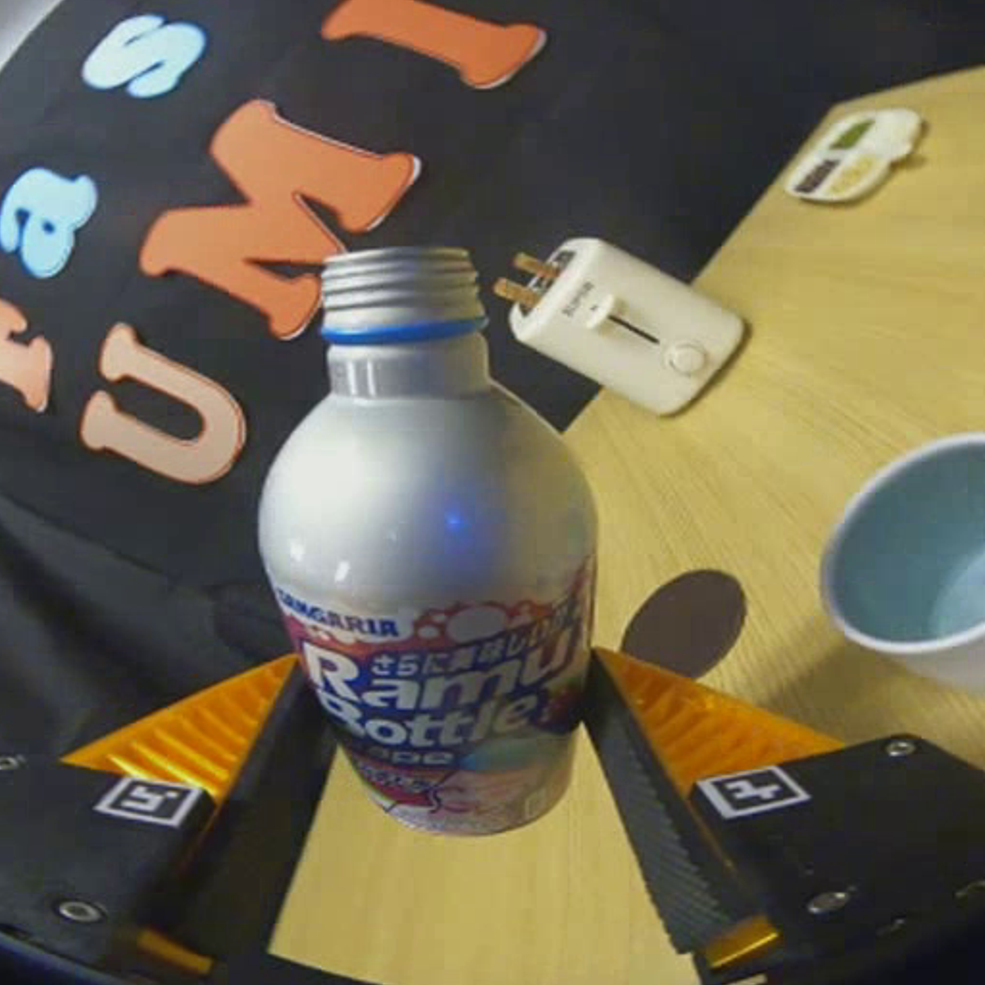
Which of the two, the cream toaster-like box or the silver bottle, is further from the camera?
Answer: The cream toaster-like box.
Before I do anything, I need to know how wide the silver bottle is. Give it in inches.
Answer: The silver bottle: about 2.4 inches.
Need depth of the small dark round coaster from the camera. Give it in inches.
Answer: Around 13.9 inches.
I want to know how far the cream toaster-like box located at (626, 324) is from the silver bottle located at (431, 551). Give it in inches.
Answer: Looks like 17.7 inches.
